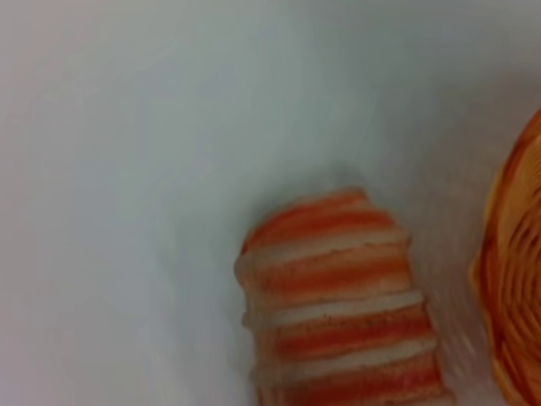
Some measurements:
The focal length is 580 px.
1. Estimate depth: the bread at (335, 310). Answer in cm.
18.5 centimetres
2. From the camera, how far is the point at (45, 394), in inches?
7.6 inches
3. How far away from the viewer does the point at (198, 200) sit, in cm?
22.2 centimetres
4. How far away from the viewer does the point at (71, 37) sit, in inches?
8.9 inches
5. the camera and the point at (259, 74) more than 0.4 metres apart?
no
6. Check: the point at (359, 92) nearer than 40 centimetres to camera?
yes
